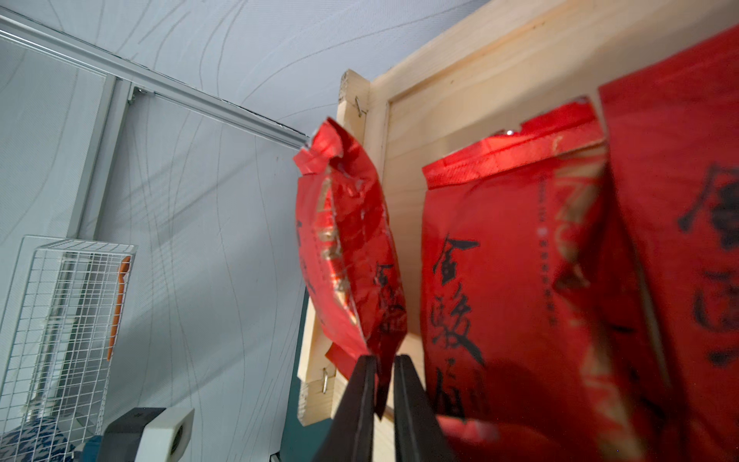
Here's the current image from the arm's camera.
**Figure out if the end effector must move up or down in its own image frame to point at the red tea bag located at [345, 236].
(A) down
(B) up**
(B)

**How far do I shift left or right to line up with the red tea bag located at [345, 236] in cm?**
Left: 1 cm.

